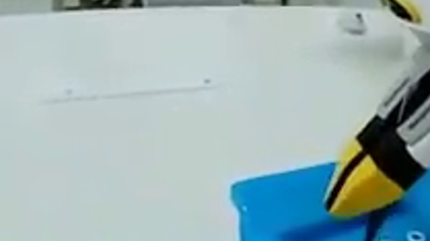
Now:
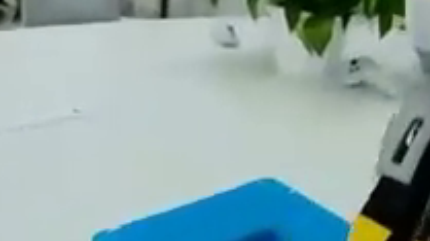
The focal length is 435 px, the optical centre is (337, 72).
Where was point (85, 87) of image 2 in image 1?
[214, 61]
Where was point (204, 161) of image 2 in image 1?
[337, 133]
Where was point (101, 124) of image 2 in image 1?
[232, 94]
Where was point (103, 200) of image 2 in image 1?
[235, 161]
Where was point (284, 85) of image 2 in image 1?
hidden
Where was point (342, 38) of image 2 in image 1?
out of view
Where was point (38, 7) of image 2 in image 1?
out of view
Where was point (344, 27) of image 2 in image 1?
out of view
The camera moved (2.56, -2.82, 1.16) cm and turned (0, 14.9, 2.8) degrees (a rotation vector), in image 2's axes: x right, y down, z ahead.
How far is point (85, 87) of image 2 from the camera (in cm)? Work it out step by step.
In image 1: (214, 61)
Lens distortion: too large to triangulate
Depth by eye ≈ 60.6 cm
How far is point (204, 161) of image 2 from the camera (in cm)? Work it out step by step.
In image 1: (337, 133)
Lens distortion: too large to triangulate
Depth by eye ≈ 46.6 cm
